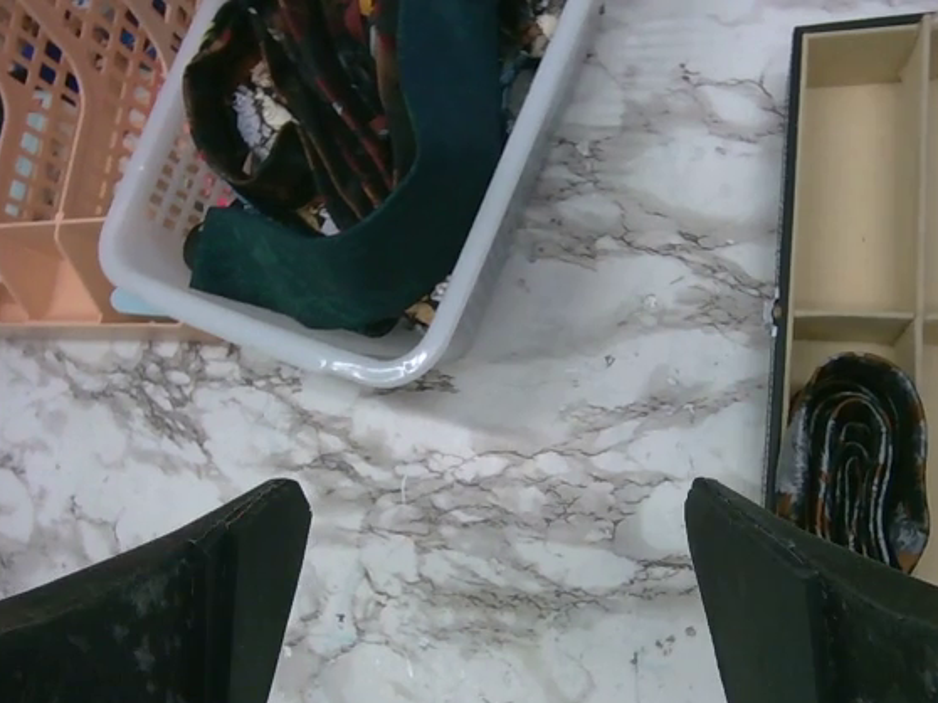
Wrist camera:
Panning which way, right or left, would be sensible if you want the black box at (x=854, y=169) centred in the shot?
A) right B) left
A
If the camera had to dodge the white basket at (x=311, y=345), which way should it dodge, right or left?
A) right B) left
A
